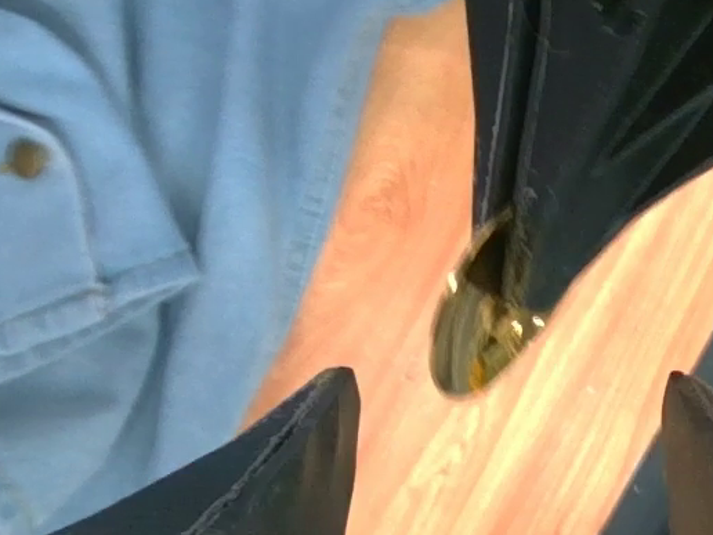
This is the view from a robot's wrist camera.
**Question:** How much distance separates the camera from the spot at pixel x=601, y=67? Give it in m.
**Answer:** About 0.130 m.

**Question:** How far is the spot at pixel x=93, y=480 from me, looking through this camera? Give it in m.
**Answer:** About 0.414 m.

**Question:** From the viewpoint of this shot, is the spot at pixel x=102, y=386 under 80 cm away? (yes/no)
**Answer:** Yes.

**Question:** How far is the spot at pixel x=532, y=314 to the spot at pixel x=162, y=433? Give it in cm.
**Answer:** About 26.1 cm.

